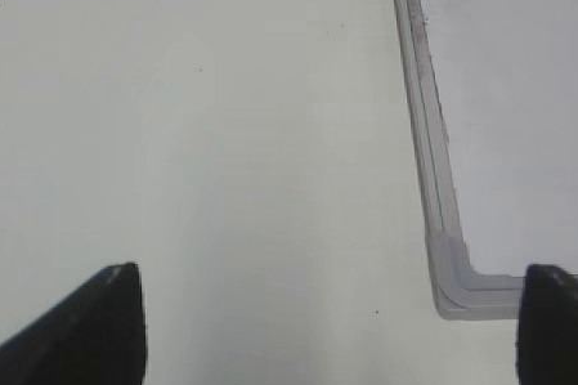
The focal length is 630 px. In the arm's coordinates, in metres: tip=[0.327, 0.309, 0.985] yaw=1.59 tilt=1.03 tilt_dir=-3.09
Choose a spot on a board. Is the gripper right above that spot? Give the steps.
Board: pixel (564, 152)
Spot straight below the gripper: below the image
Error right in the image ≈ 0.147 m
Error up in the image ≈ 0.197 m
Image right, in the arm's axes = (cos(yaw), sin(yaw)) = (cos(1.59), sin(1.59)) = (-0.019, 1.000)
Image up, in the arm's axes = (-sin(yaw), cos(yaw)) = (-1.000, -0.019)
Move = error right * image right + error up * image up = 0.147 * (-0.019, 1.000) + 0.197 * (-1.000, -0.019) = (-0.200, 0.143) m
Target = tip + move = (0.327, 0.309) + (-0.200, 0.143) = (0.127, 0.452) m
Length of the move = sqrt((-0.200)^2 + 0.143^2) = 0.246 m
Lined up (within 0.02 m)? 0.246 >= 0.02, so no
